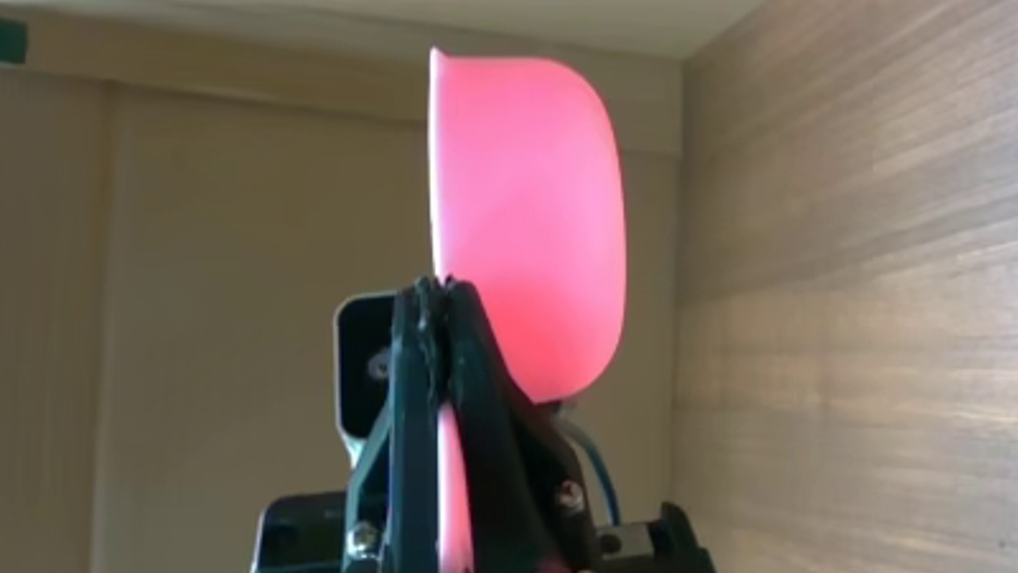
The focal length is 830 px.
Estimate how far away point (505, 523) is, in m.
0.113
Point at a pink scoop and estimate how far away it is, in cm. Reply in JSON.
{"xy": [525, 154], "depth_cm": 14.2}
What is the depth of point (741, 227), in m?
0.798
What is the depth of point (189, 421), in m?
0.843
